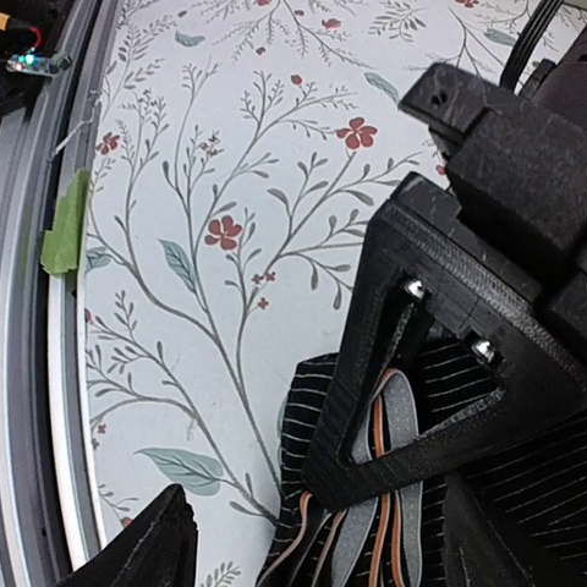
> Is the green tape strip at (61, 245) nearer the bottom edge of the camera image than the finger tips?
No.
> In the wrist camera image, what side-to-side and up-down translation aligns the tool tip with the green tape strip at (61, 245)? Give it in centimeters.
Shift 12.9cm to the left and 2.9cm up.
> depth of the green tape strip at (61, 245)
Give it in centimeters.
18.6cm.
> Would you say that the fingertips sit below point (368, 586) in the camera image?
No.
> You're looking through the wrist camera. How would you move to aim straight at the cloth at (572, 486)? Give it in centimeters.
The offset is 8.3cm to the right and 1.5cm down.
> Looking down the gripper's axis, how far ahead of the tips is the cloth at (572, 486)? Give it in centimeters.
Around 0.7cm to go.
